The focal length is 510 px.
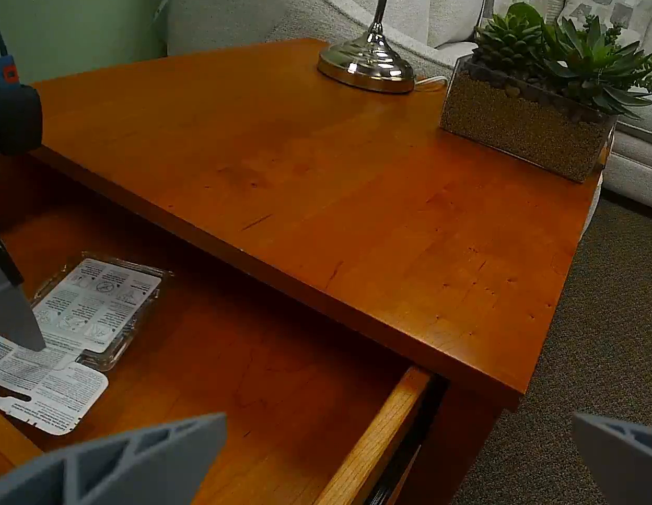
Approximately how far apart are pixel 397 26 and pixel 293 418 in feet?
3.698

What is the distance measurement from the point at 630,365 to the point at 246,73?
1198 millimetres

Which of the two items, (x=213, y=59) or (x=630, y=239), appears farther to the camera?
(x=630, y=239)

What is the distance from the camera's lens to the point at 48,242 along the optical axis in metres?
0.490

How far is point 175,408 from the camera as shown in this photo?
0.361m

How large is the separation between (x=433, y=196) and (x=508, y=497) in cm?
68.9

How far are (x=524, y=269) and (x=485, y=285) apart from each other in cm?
5.3

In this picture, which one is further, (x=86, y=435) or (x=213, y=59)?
(x=213, y=59)

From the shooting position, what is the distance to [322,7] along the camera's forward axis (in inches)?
36.95

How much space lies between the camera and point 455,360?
11.64 inches

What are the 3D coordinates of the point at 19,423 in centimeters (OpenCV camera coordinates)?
(-20.3, 10.9, 32.6)

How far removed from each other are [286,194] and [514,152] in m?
0.328

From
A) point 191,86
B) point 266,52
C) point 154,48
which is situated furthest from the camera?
point 154,48

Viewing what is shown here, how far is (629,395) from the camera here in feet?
3.744

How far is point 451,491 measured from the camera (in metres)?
0.353

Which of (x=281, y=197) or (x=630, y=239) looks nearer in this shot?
(x=281, y=197)

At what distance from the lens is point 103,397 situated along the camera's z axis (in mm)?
359

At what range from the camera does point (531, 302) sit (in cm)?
35.8

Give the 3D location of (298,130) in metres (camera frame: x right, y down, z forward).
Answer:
(-0.031, -0.131, 0.553)

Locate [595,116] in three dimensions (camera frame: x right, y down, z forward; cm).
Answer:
(30.5, -16.0, 54.5)

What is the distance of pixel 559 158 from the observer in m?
0.583

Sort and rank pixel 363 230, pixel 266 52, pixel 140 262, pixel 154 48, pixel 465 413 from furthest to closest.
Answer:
pixel 154 48
pixel 266 52
pixel 140 262
pixel 363 230
pixel 465 413

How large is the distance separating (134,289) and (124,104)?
22.3 centimetres
